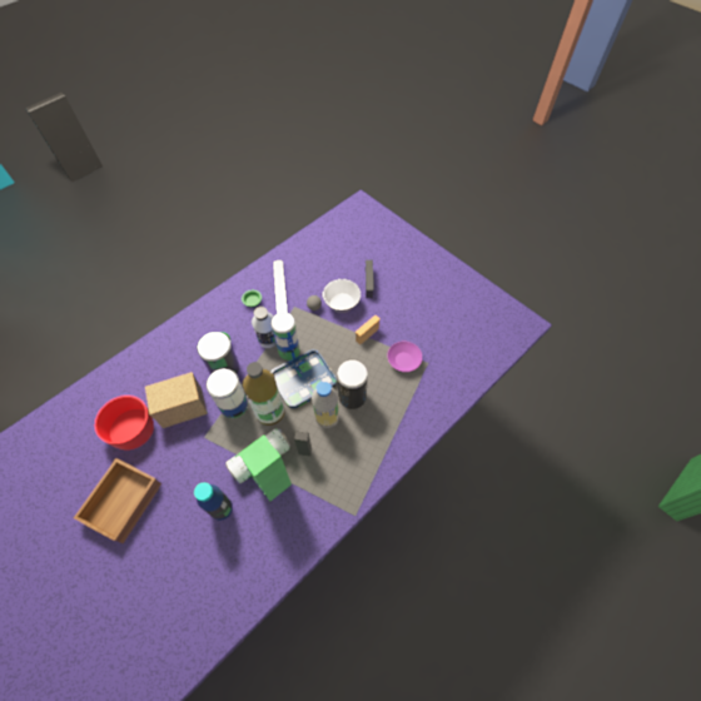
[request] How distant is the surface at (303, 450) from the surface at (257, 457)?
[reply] 17.6 centimetres
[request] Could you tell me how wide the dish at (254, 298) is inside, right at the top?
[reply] 4.4 centimetres
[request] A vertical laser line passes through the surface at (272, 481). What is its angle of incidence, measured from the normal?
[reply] 90°
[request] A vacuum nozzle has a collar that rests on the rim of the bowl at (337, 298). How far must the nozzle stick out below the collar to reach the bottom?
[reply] 3.9 centimetres
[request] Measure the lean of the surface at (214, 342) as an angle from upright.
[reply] 90°
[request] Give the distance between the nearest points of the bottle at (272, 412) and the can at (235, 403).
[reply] 1.9 centimetres
